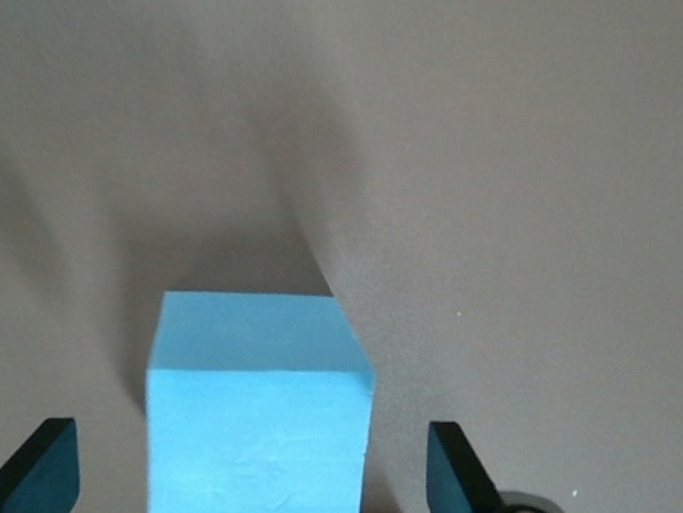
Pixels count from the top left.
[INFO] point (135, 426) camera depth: 21.6 cm
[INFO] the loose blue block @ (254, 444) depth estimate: 15.7 cm
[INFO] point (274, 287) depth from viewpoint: 21.1 cm
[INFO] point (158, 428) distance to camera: 15.0 cm
